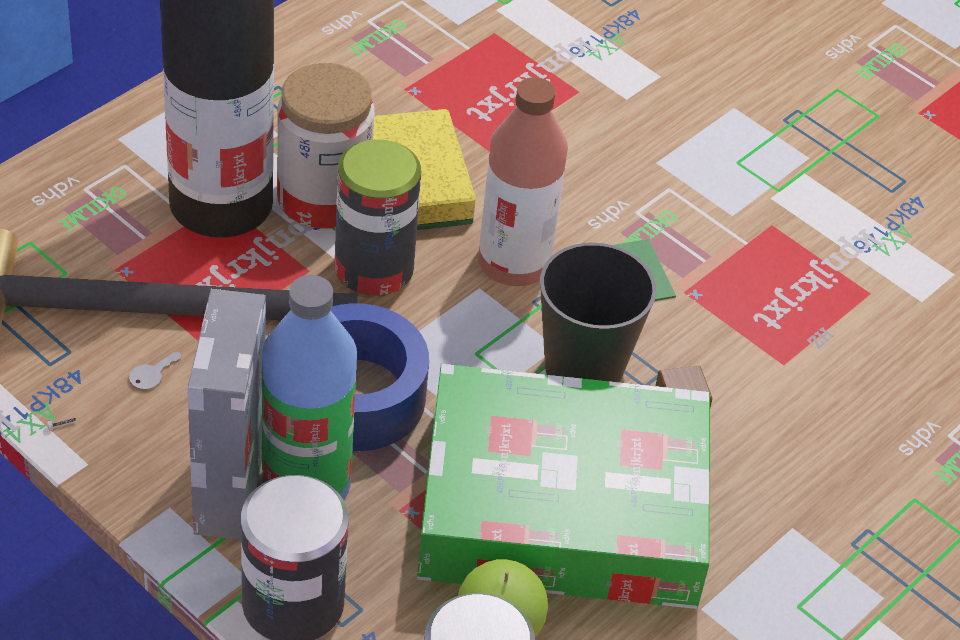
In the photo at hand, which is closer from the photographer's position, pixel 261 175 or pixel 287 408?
pixel 287 408

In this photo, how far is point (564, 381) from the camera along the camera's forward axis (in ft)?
5.373

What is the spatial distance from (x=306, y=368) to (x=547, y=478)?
208mm

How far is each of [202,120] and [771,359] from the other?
1.637 ft

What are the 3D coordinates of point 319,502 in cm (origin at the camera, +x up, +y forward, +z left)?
(-12.6, 147.9, 11.1)

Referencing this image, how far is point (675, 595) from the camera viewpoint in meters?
1.565

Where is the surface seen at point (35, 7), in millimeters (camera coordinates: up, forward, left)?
(435, 2978, 619)

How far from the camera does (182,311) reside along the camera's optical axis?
1.716 meters

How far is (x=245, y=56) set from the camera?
1.652 meters

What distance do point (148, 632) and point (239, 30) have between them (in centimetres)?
104.4

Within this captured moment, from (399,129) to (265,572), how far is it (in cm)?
51.7

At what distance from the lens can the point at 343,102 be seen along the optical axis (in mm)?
1729

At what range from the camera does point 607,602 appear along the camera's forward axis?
157.5cm

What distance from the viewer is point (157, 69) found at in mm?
3115

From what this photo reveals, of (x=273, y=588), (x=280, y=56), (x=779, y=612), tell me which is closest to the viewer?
(x=273, y=588)

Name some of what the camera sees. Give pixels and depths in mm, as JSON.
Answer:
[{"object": "can", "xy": [293, 558], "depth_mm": 1449}, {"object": "cup", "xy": [593, 299], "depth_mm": 1715}]

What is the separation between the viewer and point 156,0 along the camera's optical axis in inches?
126.65

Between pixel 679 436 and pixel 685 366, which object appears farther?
pixel 685 366
